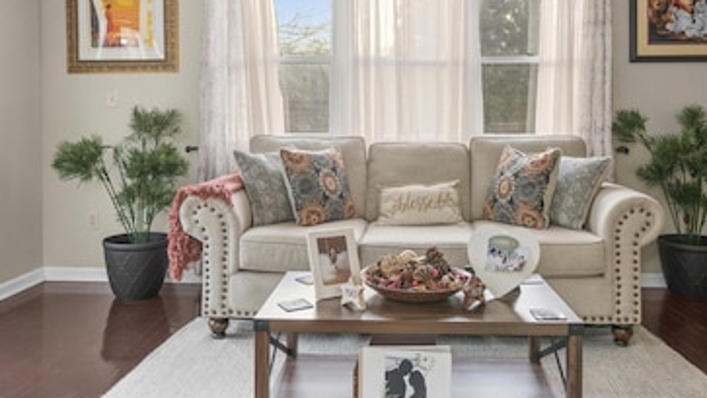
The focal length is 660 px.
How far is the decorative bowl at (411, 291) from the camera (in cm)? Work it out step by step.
Edges: (364, 284), (464, 284)
Actual size ≈ 34.3 cm
Size in the image = 464 - 364 = 100 px
Distance from the camera = focal length · actual size / size in the image = 660 · 34.3 / 100 = 226.4 cm
